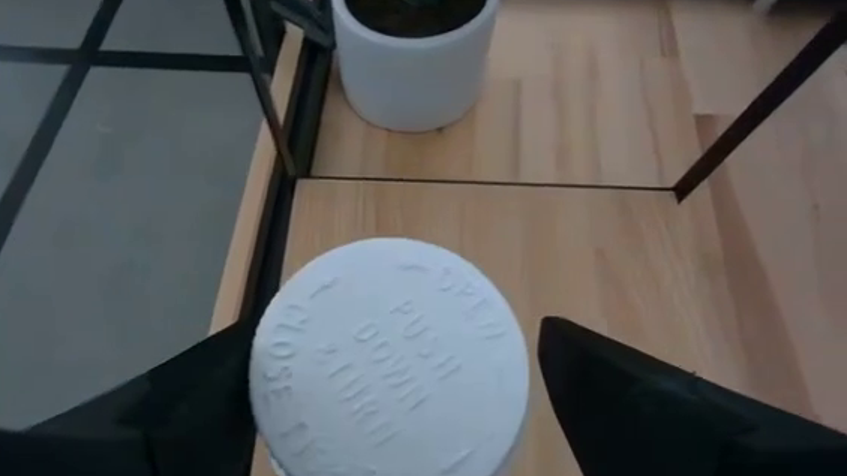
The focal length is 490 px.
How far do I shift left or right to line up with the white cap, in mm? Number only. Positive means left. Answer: 7
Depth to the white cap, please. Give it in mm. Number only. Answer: 84
